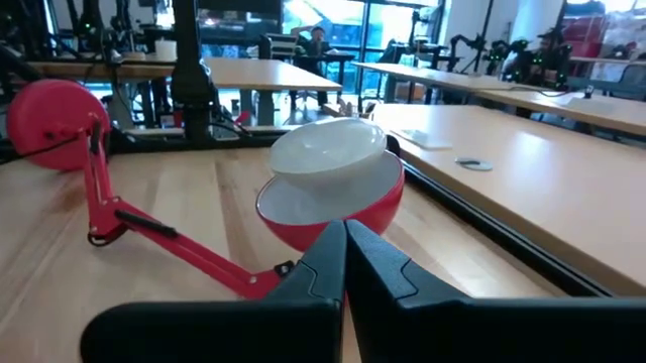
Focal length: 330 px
Could you estimate how far the lightbulb @ [328, 149] is from the camera?
A: 12.4 centimetres
B: 6.4 centimetres
C: 24.2 centimetres

C

quick check: the point at [261, 235] or the lamp shade @ [333, 206] closer to cam?
A: the point at [261, 235]
B: the lamp shade @ [333, 206]

B

From where this photo was taken, how far away is the point at [433, 146]?
A: 171.9 centimetres
B: 81.0 centimetres
C: 774.3 centimetres
D: 364.8 centimetres

B

need distance the lightbulb @ [328, 149] to the point at [433, 146]
A: 39.7 centimetres
B: 63.2 centimetres

B

